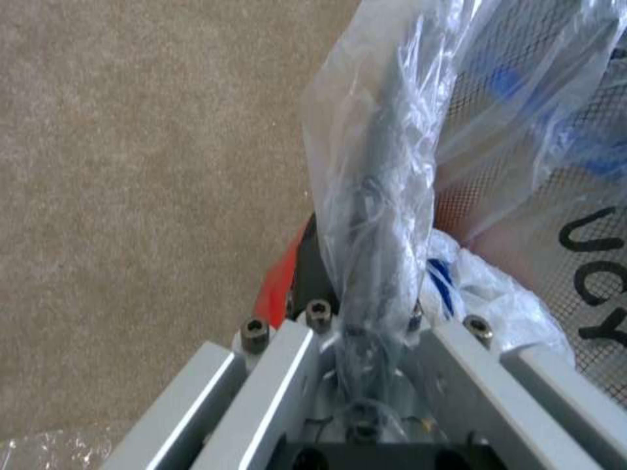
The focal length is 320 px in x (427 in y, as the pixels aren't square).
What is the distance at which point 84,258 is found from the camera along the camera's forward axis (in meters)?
0.433

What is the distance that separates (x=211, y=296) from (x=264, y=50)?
36.7cm

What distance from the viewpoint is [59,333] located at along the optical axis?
15.94 inches

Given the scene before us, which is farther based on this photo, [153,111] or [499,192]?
[153,111]

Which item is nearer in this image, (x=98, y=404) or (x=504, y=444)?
(x=504, y=444)

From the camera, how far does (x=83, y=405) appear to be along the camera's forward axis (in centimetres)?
39.7

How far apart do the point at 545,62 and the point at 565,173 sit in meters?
0.062

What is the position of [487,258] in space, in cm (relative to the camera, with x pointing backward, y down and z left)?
(-23.0, 1.3, -12.8)

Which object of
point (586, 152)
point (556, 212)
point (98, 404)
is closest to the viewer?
point (586, 152)

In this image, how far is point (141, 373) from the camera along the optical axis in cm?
42.5

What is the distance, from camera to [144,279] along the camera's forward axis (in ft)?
1.486

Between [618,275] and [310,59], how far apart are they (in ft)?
1.899

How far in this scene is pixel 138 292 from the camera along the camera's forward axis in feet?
1.465

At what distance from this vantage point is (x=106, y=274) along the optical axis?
0.438 m

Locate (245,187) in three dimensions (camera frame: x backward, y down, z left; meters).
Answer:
(-0.537, -0.060, 0.109)

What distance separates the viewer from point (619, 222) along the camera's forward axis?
0.562ft

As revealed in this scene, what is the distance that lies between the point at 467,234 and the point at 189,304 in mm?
381

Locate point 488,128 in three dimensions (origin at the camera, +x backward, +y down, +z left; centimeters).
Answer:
(-18.6, -4.7, -10.4)

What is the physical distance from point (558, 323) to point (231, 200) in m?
0.441

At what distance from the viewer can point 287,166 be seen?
1.877 feet

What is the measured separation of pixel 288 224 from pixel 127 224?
0.242 meters

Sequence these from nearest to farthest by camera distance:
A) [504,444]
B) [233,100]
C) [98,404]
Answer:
[504,444] → [98,404] → [233,100]

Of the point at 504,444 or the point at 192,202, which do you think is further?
the point at 192,202
